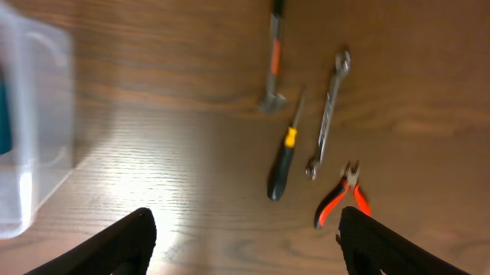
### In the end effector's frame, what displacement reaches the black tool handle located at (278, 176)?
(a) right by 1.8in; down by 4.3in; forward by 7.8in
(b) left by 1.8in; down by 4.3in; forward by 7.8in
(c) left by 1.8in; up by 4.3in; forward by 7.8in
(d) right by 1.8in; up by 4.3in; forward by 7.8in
a

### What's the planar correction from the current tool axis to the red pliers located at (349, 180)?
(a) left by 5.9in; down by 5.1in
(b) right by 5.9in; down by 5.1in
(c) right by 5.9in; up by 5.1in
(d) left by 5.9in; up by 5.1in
b

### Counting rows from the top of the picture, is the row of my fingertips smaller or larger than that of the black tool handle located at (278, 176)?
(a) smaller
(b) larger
b

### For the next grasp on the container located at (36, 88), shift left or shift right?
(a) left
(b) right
a

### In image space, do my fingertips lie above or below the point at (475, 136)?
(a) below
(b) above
a

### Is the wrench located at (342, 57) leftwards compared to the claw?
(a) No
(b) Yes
a

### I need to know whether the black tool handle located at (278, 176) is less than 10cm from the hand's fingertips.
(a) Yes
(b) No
b

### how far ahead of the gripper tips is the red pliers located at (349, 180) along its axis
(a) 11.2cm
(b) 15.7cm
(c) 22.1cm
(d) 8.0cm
c

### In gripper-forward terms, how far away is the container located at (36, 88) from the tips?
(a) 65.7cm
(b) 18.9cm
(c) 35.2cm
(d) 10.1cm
b

